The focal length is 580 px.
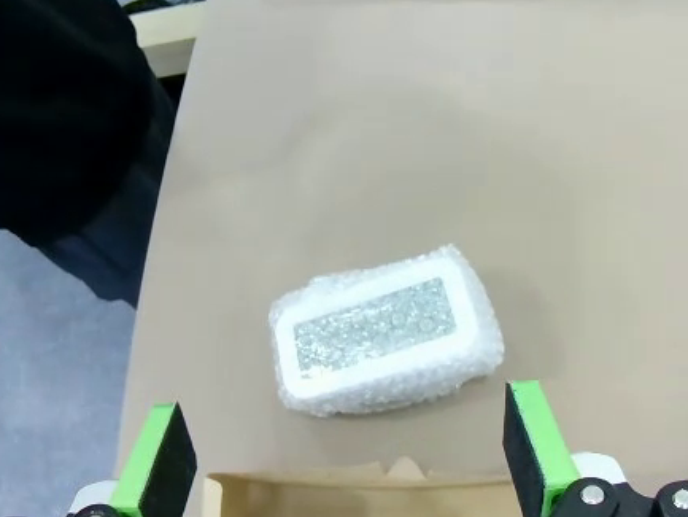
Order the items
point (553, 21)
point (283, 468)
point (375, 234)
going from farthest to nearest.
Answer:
point (553, 21) → point (375, 234) → point (283, 468)

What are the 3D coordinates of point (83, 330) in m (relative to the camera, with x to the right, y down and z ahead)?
(-0.758, 0.211, 1.558)

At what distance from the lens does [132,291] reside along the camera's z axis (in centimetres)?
83.2

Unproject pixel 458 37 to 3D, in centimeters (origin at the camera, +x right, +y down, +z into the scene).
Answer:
(11.5, -22.2, 54.4)

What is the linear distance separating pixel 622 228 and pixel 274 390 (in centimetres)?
31.3

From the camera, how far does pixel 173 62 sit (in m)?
1.60

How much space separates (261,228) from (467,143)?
19.5cm

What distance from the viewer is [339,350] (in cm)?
37.9

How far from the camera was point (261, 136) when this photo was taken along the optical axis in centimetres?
53.0

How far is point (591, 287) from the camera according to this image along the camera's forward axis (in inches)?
16.91

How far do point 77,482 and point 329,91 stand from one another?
1.34 m

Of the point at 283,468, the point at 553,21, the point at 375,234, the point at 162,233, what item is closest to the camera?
the point at 283,468

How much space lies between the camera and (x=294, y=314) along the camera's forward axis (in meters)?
0.40

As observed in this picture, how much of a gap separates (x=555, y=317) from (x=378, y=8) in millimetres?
367

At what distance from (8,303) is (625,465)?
1798mm

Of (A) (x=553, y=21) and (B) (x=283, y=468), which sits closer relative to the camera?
(B) (x=283, y=468)

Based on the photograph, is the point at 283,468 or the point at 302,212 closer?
the point at 283,468

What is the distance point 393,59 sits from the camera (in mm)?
543

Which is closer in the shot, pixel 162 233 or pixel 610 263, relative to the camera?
pixel 610 263

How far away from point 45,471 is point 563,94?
1.57m

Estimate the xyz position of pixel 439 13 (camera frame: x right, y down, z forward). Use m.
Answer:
(0.100, -0.255, 0.561)

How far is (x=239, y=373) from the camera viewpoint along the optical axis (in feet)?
1.46

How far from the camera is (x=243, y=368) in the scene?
1.463 feet
